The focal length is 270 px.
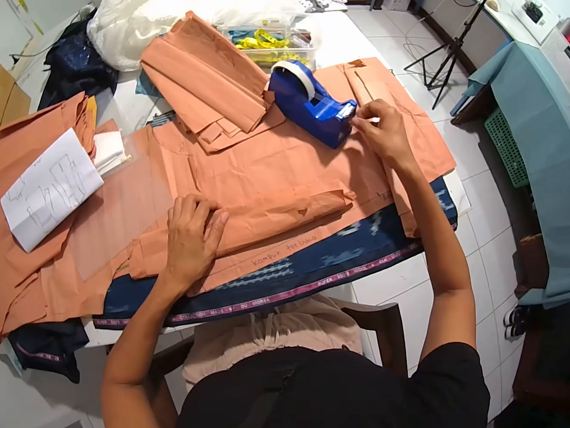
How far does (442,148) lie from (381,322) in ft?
1.28

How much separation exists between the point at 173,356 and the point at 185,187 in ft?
1.40

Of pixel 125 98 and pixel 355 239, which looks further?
pixel 125 98

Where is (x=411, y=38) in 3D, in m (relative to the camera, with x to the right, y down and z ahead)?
(0.995, -1.331, 1.539)

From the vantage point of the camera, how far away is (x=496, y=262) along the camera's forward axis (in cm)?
117.9

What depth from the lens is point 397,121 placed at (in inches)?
13.44

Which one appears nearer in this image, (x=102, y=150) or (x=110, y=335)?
(x=110, y=335)

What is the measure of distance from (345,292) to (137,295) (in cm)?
91.6

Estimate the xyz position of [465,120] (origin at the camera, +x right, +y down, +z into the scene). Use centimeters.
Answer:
(112.1, -56.0, 127.8)

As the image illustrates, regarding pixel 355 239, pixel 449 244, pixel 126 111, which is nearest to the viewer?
pixel 449 244

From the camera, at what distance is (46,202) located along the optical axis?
321 millimetres

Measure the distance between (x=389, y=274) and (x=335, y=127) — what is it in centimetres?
90.2

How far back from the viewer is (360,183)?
0.43 meters

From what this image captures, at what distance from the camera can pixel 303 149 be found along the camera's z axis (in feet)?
1.44

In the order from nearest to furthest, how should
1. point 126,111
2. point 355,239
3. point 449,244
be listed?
point 449,244 < point 355,239 < point 126,111

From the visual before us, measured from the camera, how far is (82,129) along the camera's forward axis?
388 mm

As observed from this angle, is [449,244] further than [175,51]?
No

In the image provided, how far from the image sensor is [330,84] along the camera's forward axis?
1.604 feet

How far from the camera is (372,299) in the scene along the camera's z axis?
1096 mm

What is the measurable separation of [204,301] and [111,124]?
398mm

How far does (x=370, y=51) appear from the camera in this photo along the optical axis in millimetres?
521

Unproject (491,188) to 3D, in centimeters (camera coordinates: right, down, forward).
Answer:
(130.4, -14.4, 128.5)

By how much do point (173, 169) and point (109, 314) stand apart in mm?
279
